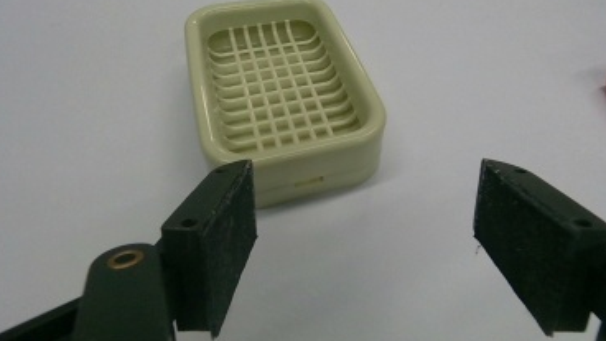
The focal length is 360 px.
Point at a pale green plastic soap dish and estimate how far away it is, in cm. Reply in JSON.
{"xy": [290, 107], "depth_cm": 18.7}
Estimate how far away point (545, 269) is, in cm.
7.4
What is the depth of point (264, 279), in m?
0.150
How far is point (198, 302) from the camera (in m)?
0.070
